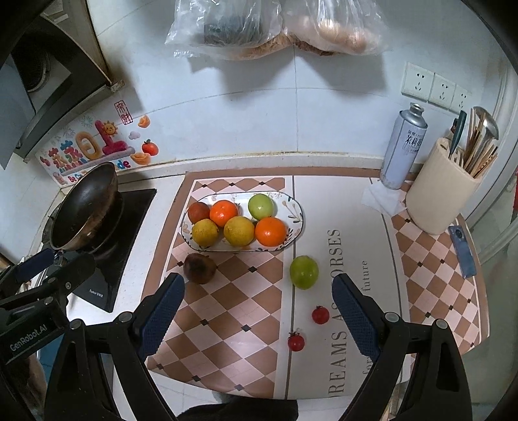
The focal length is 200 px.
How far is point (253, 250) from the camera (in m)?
0.399
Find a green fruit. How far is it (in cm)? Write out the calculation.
Position in the image: (304, 271)
Edge pixels: (289, 275), (319, 270)
Size in the image = sqrt((319 - 289)^2 + (275 - 270)^2) = 30 px
Physical size: about 5.3 cm
Distance = focal length * physical size / size in the image = 200 * 5.3 / 30 = 35.3 cm
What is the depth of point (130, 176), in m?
0.623
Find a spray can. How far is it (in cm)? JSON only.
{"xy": [403, 145], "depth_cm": 35.8}
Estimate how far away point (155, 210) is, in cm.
53.3
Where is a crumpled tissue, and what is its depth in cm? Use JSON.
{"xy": [383, 197], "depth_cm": 44.1}
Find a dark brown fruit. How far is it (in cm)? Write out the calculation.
Position in the image: (200, 267)
Edge pixels: (183, 263), (214, 274)
Size in the image = sqrt((214 - 183)^2 + (274 - 263)^2) = 33 px
Physical size: about 6.3 cm
Distance = focal length * physical size / size in the image = 200 * 6.3 / 33 = 38.2 cm
